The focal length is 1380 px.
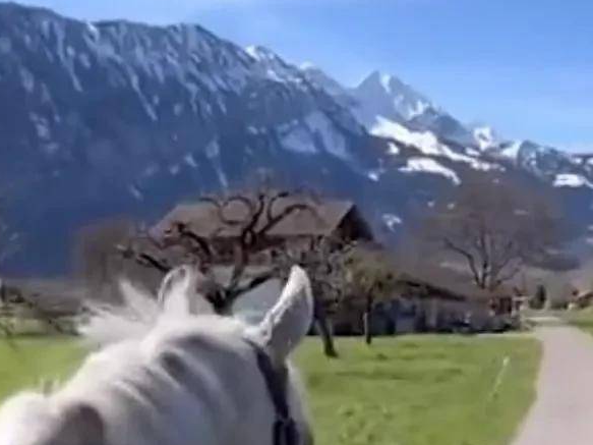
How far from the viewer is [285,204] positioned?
28.3 m

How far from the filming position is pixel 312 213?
3072 centimetres

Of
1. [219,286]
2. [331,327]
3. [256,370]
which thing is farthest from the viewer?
[331,327]

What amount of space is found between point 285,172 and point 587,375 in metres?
11.3

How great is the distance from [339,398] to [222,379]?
23.5 m

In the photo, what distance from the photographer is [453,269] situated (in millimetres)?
56520

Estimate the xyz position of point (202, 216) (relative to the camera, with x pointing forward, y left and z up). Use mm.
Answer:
(28715, 1907, 132)

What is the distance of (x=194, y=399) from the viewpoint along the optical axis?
127 inches

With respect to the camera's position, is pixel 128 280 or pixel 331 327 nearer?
pixel 128 280

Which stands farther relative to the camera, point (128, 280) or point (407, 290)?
point (407, 290)

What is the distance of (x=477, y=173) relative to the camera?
64.2 metres

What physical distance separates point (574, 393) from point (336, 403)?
5159 millimetres

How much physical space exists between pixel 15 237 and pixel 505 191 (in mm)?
44820

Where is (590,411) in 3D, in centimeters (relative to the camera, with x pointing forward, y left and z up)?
(2302, -495, -318)

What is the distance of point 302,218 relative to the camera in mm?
31398

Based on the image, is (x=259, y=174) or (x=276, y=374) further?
(x=259, y=174)

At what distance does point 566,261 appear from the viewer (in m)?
68.8

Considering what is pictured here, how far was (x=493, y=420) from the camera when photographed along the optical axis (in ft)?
72.2

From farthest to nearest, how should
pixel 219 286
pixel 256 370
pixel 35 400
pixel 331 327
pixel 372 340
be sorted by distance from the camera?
pixel 372 340, pixel 331 327, pixel 219 286, pixel 256 370, pixel 35 400

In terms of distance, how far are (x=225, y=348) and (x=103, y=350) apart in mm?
343

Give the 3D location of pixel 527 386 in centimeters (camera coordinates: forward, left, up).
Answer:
(2941, -496, -351)

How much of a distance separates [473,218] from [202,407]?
173ft

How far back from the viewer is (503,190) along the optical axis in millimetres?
57652
